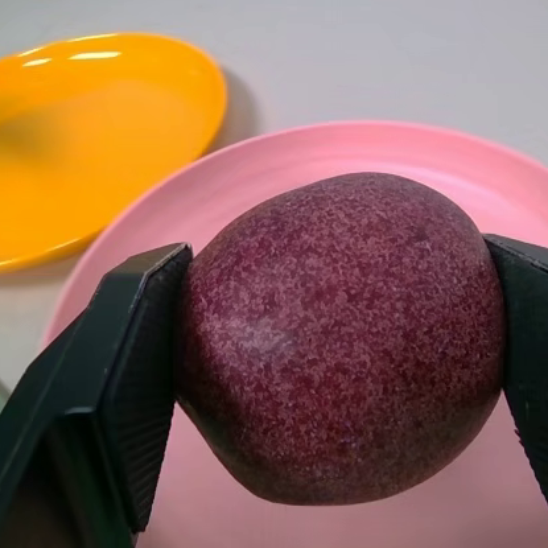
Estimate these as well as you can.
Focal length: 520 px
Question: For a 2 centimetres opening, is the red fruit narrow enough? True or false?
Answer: False.

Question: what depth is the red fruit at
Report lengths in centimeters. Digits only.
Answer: 7.4

